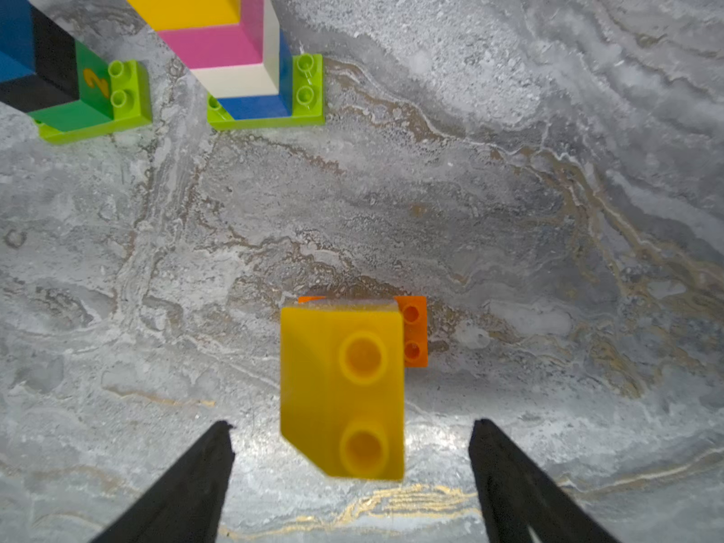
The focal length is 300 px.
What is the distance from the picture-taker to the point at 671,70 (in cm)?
15.3

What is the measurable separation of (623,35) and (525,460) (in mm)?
197

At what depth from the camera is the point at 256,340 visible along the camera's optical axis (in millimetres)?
163

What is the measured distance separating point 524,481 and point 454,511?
0.10 meters

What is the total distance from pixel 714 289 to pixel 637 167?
0.209 feet

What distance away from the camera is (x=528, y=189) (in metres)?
0.16

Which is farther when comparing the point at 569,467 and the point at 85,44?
the point at 85,44

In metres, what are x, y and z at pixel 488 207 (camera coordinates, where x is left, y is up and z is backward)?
(-0.065, 0.031, -0.157)

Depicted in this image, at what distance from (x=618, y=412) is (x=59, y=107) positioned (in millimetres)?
308

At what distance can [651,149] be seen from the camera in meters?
0.15

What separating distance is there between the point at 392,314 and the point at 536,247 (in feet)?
0.41

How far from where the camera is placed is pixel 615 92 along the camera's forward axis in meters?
0.15

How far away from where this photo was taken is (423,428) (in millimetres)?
154

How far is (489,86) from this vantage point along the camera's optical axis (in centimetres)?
16.0

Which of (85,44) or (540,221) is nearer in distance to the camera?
(540,221)

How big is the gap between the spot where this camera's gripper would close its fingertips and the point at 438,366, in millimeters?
72

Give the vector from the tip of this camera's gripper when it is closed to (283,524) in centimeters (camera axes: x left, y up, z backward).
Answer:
(3.9, -7.2, -6.1)

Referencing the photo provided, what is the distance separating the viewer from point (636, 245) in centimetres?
15.1

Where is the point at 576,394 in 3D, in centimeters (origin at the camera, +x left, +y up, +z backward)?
(-10.3, -5.5, -15.0)

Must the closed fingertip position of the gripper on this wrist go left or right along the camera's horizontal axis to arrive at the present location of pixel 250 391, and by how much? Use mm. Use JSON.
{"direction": "left", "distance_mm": 58}

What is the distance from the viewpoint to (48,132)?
16.7 cm

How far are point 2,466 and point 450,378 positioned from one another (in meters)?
0.26

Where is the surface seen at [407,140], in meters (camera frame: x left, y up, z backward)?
(-0.024, 0.065, -0.162)

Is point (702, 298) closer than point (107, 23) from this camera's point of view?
Yes

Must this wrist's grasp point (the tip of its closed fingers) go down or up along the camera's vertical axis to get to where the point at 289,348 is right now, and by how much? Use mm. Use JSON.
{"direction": "up", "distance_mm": 32}
